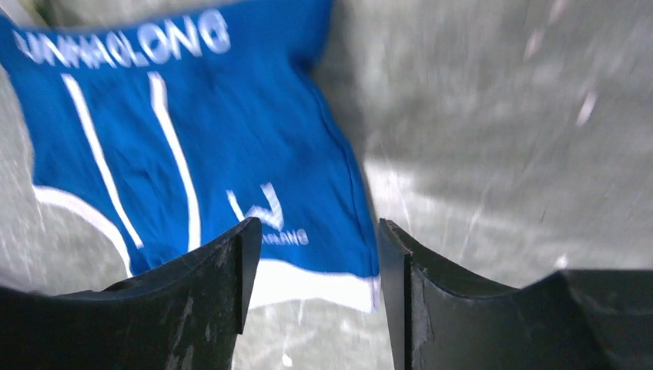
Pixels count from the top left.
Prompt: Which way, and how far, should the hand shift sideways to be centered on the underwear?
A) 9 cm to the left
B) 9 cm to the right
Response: A

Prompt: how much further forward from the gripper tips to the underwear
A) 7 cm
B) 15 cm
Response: A

